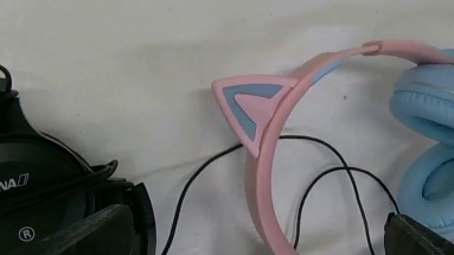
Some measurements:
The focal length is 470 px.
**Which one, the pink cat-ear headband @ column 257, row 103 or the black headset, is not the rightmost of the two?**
The black headset

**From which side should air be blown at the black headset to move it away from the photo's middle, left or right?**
Right

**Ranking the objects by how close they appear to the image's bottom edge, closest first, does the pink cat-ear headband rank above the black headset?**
No

